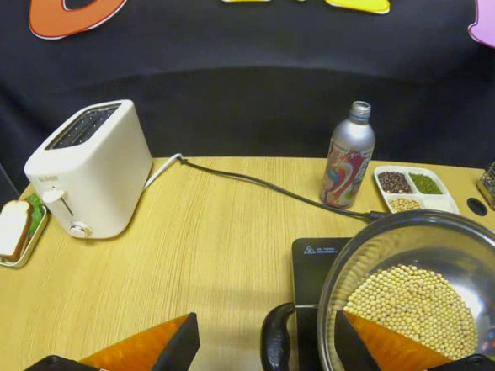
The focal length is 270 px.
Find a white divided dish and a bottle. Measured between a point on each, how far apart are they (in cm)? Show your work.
White divided dish: pixel (415, 188), depth ≈ 37.5 cm
Bottle: pixel (348, 156), depth ≈ 28.4 cm
Offset in the image plane ≈ 14.0 cm
Depth offset = 37.5 - 28.4 = 9.1 cm
Straight-line distance = √(offset in the image plane² + depth offset²) = √(14.0² + 9.1²) = 16.7 cm
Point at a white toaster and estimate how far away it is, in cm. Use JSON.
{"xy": [90, 165], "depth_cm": 22.7}
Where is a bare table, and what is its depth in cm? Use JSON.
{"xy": [209, 235], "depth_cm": 31.4}
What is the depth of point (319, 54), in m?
0.394
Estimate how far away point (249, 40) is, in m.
0.369
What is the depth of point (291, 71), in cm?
42.0
